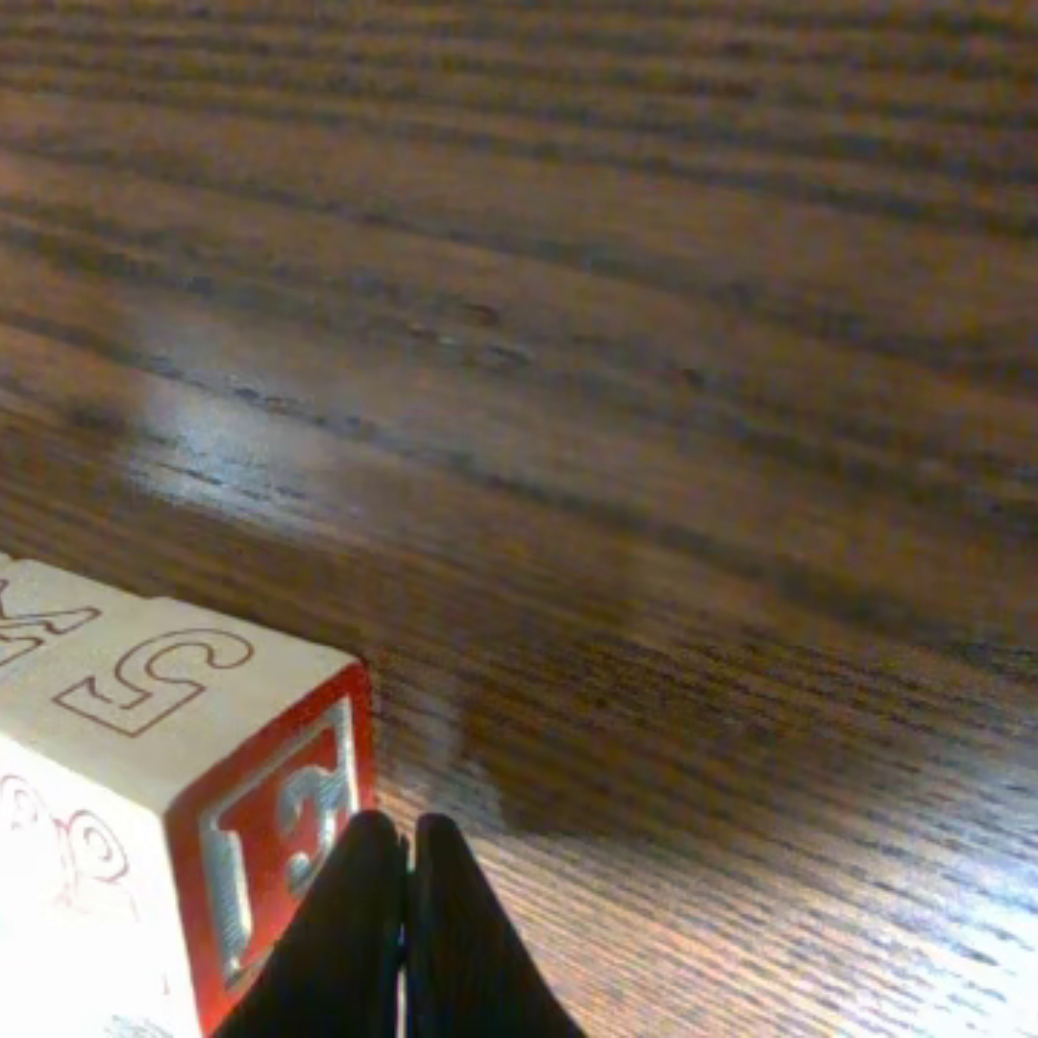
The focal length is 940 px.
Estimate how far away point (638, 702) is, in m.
0.084
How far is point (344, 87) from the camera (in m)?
0.081
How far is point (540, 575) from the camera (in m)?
0.086
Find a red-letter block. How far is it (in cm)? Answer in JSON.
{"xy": [165, 765], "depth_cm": 8.5}
